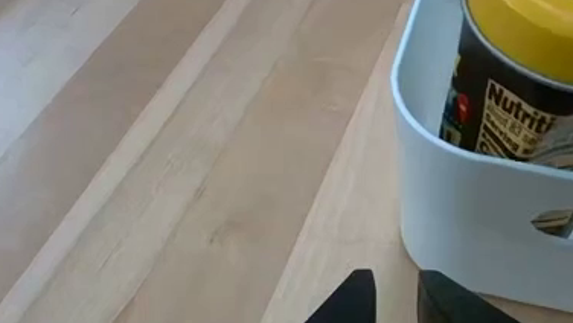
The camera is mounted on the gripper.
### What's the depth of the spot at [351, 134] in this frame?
Depth: 8.5 inches.

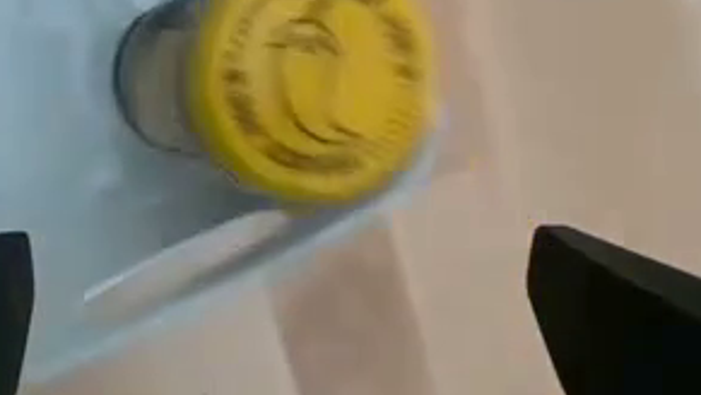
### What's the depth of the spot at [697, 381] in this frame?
Depth: 3.3 inches.

